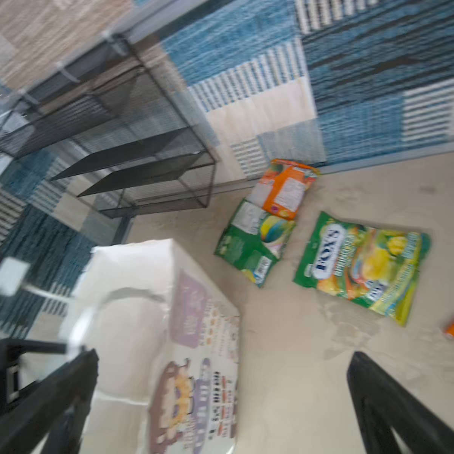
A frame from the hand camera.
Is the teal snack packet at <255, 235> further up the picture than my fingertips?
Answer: Yes
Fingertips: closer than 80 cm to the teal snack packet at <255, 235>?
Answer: Yes
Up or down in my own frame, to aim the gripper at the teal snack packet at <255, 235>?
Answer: Down
